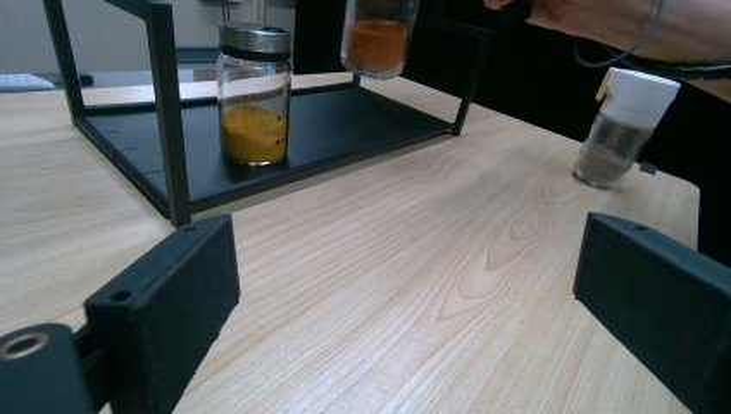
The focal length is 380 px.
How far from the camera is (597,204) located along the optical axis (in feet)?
1.573

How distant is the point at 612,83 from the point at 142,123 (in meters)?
0.569

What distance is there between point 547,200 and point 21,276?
505mm

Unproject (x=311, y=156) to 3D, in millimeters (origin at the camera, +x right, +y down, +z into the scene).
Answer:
(-63, -59, 430)

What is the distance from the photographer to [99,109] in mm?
421

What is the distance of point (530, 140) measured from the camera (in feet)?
2.207

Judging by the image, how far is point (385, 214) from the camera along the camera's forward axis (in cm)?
37.6

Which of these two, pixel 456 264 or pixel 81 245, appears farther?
pixel 456 264

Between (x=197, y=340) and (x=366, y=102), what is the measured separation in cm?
62.1

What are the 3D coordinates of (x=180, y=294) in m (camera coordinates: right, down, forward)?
(-0.035, 0.016, 0.070)

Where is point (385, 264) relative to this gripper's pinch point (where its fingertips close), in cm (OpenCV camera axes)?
(0.6, 4.0, 19.7)

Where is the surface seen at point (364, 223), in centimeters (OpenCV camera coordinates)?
(-0.1, 1.5, 35.8)

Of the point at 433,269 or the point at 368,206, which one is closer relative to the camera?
the point at 433,269

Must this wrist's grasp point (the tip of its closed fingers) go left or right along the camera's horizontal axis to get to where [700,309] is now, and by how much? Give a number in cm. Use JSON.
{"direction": "right", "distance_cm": 5.2}

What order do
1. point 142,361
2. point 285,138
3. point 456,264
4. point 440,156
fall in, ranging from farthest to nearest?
point 440,156 → point 285,138 → point 456,264 → point 142,361

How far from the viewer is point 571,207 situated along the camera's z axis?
0.463 metres

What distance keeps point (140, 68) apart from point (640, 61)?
1637 millimetres

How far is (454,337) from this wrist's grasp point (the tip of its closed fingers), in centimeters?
17.3

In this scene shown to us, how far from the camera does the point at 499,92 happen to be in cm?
107.9

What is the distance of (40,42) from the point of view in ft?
4.041

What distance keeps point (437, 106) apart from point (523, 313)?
0.551 meters

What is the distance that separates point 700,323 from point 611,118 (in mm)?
503

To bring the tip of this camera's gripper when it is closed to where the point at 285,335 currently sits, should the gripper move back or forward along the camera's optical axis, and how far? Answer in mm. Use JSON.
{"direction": "forward", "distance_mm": 121}

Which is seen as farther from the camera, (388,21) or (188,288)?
(388,21)

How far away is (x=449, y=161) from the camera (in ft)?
1.722

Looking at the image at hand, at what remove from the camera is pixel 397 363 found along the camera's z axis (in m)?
0.231

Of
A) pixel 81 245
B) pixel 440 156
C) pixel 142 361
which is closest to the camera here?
pixel 142 361
